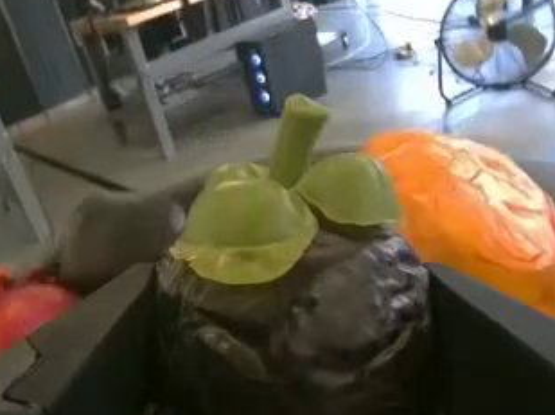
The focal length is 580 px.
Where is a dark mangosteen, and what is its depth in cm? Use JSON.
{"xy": [284, 308], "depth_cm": 8.7}
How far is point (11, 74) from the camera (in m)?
4.130
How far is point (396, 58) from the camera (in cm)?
410.9
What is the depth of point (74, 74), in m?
4.363
